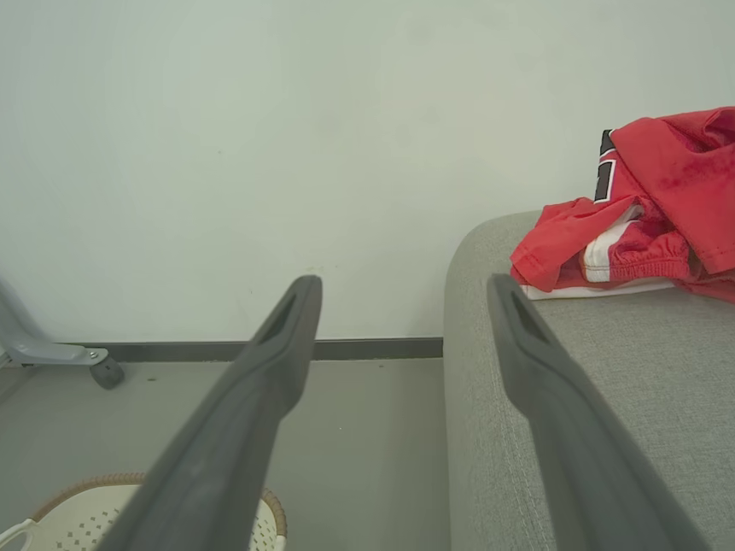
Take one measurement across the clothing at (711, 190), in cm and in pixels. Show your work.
Actual span ≈ 15.6 cm
Opposite edges: (704, 296), (717, 108)
Span in the image = √((717 − 704)² + (296 − 108)²) = 188 px
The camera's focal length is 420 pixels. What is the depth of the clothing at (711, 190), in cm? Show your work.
Depth = focal length × actual span / span in the image = 420 × 15.6 / 188 = 34.9 cm
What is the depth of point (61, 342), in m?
0.848
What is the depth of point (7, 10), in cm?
54.0
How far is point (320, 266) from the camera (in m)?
0.731
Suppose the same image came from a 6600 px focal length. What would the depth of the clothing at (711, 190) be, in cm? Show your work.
Depth = focal length × actual span / span in the image = 6600 × 15.6 / 188 = 547.7 cm
